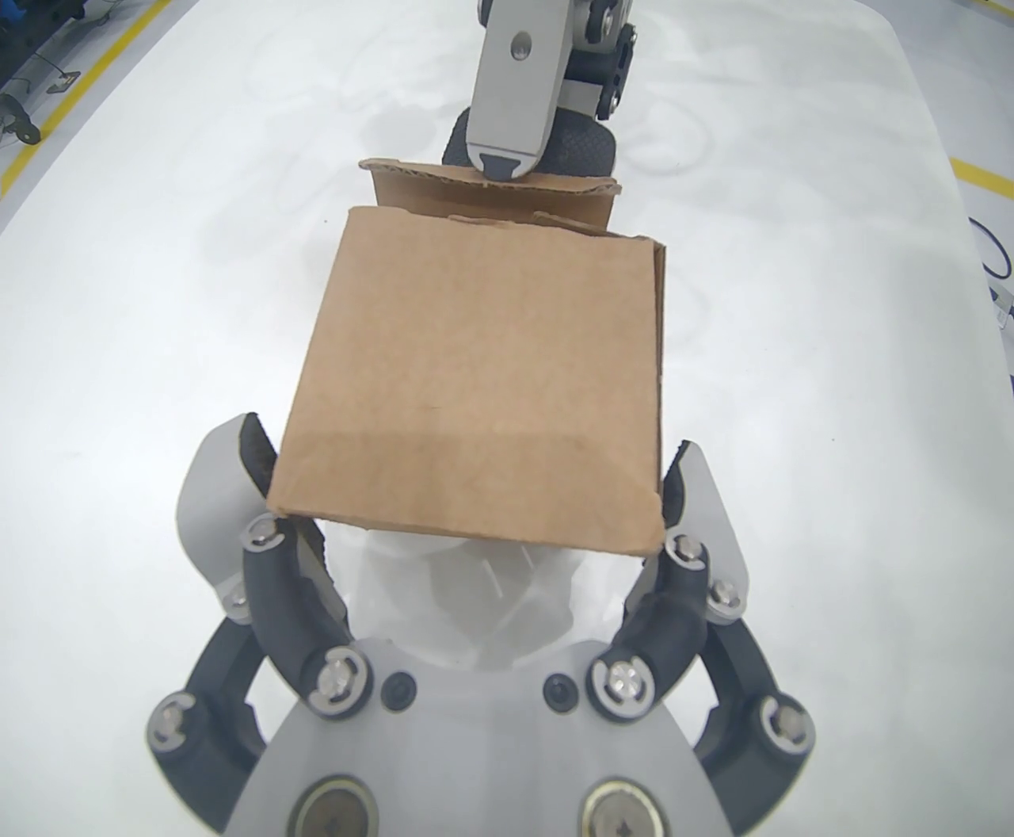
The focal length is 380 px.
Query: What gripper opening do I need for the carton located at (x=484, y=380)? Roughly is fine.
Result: About 8cm across.
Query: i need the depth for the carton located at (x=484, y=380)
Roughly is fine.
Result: Depth: 8cm.
